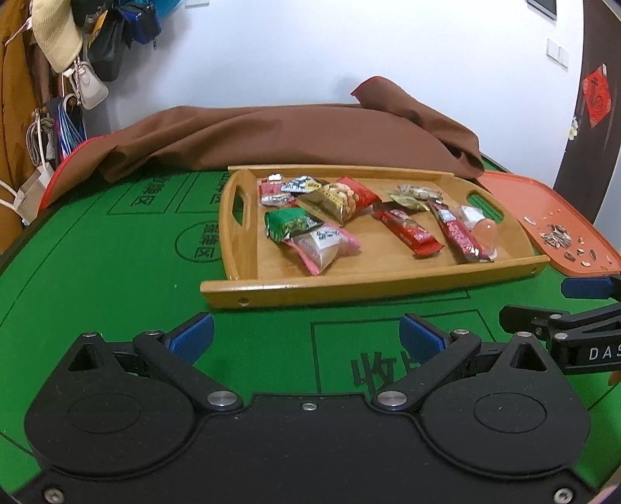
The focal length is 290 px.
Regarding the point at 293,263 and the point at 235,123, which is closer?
the point at 293,263

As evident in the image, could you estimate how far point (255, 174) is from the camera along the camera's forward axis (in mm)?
406

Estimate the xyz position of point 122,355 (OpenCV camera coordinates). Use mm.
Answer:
(-66, 39, 81)

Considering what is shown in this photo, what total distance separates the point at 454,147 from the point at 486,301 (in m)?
0.44

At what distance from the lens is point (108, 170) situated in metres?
0.39

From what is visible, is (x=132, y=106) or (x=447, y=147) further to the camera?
(x=132, y=106)

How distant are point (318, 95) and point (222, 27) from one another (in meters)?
0.41

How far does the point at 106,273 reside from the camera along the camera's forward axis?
24.0 centimetres

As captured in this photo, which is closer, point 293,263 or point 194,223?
point 293,263

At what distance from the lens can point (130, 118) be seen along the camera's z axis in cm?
84.7

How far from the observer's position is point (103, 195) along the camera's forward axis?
0.38 metres

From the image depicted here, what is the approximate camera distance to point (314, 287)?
0.21 meters

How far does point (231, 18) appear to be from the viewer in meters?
0.69

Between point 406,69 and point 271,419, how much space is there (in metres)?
1.06

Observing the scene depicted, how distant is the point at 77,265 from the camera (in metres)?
0.24

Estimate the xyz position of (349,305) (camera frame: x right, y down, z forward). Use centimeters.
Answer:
(3.3, 5.0, 23.4)

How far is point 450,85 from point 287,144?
0.81 meters

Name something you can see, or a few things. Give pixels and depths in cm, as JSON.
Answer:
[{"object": "brown cloth", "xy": [272, 132], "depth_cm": 44.4}]
